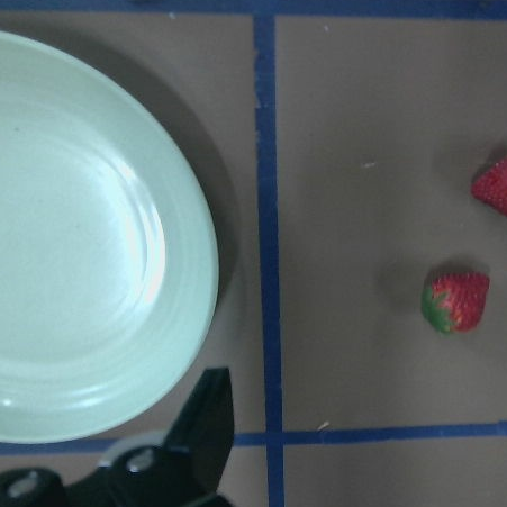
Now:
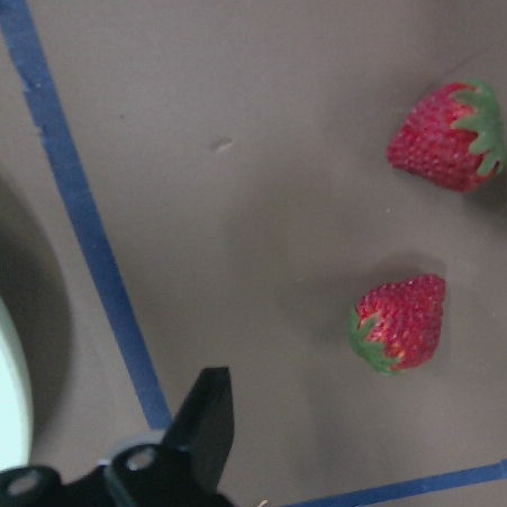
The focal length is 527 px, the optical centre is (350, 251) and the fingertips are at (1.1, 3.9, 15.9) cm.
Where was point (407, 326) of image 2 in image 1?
[467, 301]
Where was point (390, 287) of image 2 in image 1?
[455, 275]
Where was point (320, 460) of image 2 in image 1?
[373, 397]
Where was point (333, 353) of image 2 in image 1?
[402, 316]
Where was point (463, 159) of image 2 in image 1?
out of view
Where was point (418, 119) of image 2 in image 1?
[500, 170]
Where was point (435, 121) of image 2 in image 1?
out of view
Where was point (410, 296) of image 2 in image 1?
[469, 282]
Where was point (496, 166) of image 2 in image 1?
out of view
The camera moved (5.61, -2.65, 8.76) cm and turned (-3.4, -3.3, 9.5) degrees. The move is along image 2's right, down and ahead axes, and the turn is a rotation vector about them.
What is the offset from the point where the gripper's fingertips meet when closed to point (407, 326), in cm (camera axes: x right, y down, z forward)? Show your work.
Match in image 1: (467, 301)
Lens distortion: small
Without the rotation = (467, 301) rotated by (3.4, 3.3, -9.5) degrees = (503, 247)
Disparity in x = 503 − 407 = 96 px
Pixels from centre = 503 − 350 = 153 px
Depth = (focal length × move right − pixels from centre × move ahead) ÷ disparity = (527 × 5.61 − 153 × 8.76) ÷ 96 = (2956.47 − 1340.28) ÷ 96 = 1616.19 ÷ 96 = 16.8 cm
Right of the camera = (x − centre x) × depth ÷ focal length = (407 − 350) × 16.8 ÷ 527 = 1.8 cm
Down from the camera = (y − centre y) × depth ÷ focal length = (326 − 251) × 16.8 ÷ 527 = 2.4 cm
Offset = (right, down, depth) − fingertips = (1.8, 2.4, 16.8) − (1.1, 3.9, 15.9) = (0.7, -1.5, 0.9) cm
Would closing now pinch that exact spot? maybe
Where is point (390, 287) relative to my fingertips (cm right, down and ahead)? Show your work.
Match in image 1: (455, 275)
Lens distortion: small
Without the rotation = (455, 275) rotated by (3.4, 3.3, -9.5) degrees = (487, 224)
Disparity in x = 487 − 390 = 97 px
Pixels from centre = 487 − 350 = 137 px
Depth = (focal length × move right − pixels from centre × move ahead) ÷ disparity = (527 × 5.61 − 137 × 8.76) ÷ 97 = (2956.47 − 1200.12) ÷ 97 = 1756.35 ÷ 97 = 18.1 cm
Right of the camera = (x − centre x) × depth ÷ focal length = (390 − 350) × 18.1 ÷ 527 = 1.4 cm
Down from the camera = (y − centre y) × depth ÷ focal length = (287 − 251) × 18.1 ÷ 527 = 1.2 cm
Offset = (right, down, depth) − fingertips = (1.4, 1.2, 18.1) − (1.1, 3.9, 15.9) = (0.3, -2.7, 2.2) cm
Would closing now pinch that exact spot? no
